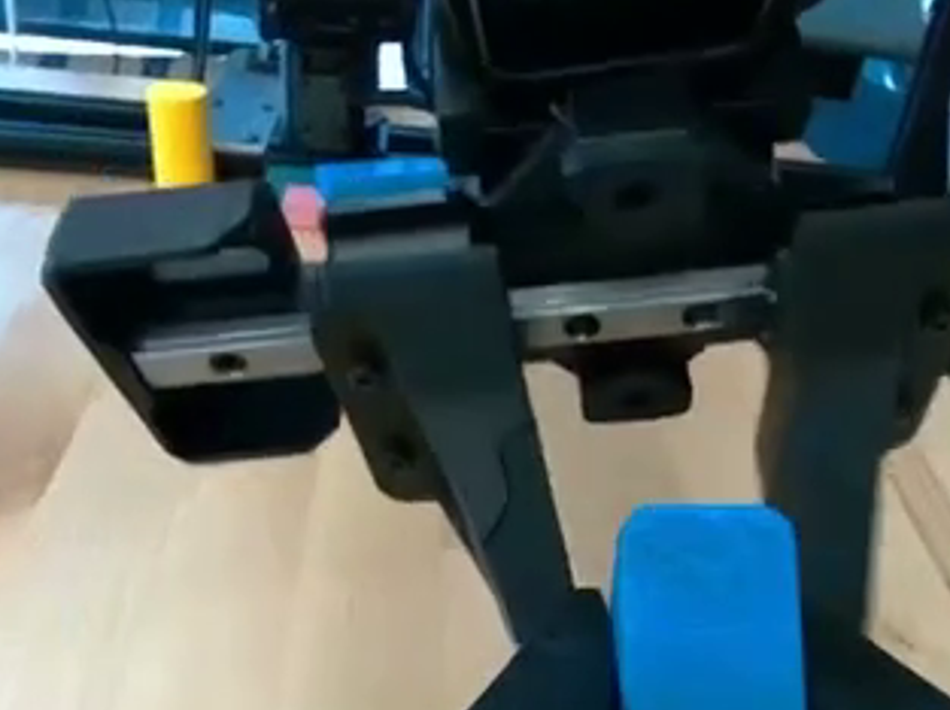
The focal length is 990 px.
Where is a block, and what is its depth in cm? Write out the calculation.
Pixel: (708, 644)
Edges: (615, 661), (802, 651)
Size in pixels = √((802 - 615)² + (661 - 651)²) = 187 px
True size ≈ 1.6 cm
Distance from the camera = focal length × true size / size in pixels = 990 × 1.6 / 187 = 8.5 cm
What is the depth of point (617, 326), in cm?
16.3
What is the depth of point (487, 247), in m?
0.14
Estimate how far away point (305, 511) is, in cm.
34.8
